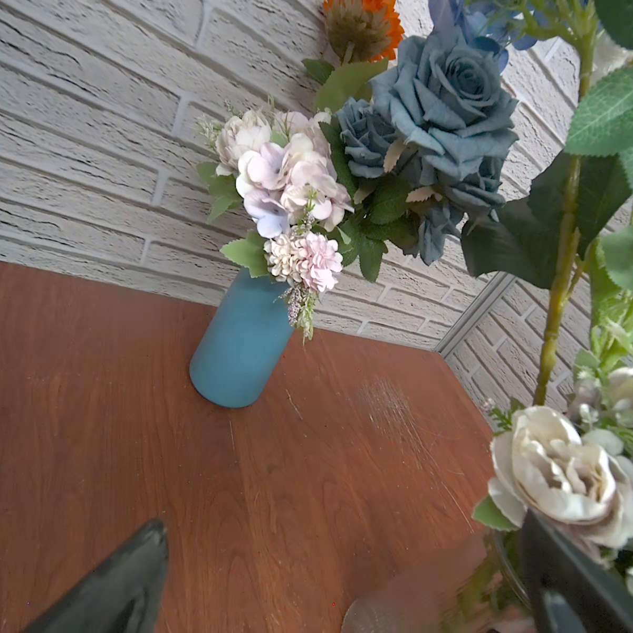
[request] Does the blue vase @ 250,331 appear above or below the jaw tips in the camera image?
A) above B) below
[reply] A
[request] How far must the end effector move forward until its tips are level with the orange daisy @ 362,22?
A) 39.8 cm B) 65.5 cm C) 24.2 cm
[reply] A
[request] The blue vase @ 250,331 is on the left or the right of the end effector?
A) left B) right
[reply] A
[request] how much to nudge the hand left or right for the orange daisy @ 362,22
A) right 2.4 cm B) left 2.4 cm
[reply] A
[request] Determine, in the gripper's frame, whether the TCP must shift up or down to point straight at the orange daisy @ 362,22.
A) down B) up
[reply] B
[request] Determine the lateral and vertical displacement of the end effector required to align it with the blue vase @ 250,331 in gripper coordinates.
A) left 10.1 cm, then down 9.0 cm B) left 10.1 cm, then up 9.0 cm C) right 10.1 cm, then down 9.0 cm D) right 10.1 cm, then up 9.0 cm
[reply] A
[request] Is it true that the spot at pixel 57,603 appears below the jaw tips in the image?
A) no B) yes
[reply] B
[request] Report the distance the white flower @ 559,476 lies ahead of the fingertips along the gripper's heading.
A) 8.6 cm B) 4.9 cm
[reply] B
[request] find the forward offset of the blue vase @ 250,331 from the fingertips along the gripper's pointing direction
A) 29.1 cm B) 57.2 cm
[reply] A
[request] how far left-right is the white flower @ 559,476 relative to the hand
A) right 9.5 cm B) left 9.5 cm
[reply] A
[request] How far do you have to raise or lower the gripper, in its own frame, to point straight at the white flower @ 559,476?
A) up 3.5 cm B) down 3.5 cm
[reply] B
